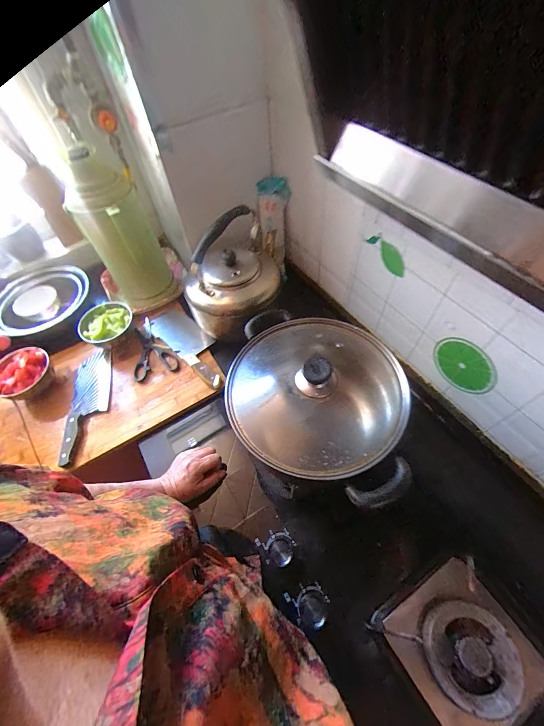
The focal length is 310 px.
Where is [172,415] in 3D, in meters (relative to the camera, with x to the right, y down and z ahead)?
(-0.232, 0.122, 0.711)

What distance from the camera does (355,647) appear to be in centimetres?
47.5

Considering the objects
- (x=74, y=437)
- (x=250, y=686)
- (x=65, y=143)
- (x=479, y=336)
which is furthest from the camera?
(x=65, y=143)

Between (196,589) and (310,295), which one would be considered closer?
(196,589)

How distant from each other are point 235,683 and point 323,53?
0.599m

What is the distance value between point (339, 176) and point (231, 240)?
0.954 ft

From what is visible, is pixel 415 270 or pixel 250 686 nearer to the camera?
pixel 250 686

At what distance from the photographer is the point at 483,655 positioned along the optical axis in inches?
17.03

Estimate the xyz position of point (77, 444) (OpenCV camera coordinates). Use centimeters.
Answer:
(-43.1, 18.1, 67.7)

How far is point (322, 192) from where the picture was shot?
2.110ft

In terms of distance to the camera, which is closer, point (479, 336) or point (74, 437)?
point (479, 336)

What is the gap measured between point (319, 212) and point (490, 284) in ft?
1.336

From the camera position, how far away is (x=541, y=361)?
1.460ft

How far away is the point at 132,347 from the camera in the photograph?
808mm

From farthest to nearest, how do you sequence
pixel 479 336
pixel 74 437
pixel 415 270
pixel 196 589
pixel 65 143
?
pixel 65 143
pixel 74 437
pixel 415 270
pixel 479 336
pixel 196 589

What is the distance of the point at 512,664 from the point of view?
423 millimetres

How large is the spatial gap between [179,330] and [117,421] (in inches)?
11.17

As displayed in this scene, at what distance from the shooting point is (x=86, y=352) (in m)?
0.806

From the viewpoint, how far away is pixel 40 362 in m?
0.740

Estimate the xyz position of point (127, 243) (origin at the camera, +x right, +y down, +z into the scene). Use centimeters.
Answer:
(-36.7, -30.5, 77.5)

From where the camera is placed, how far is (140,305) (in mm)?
919

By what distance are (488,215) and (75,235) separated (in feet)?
3.569

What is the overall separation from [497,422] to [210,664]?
0.608 m
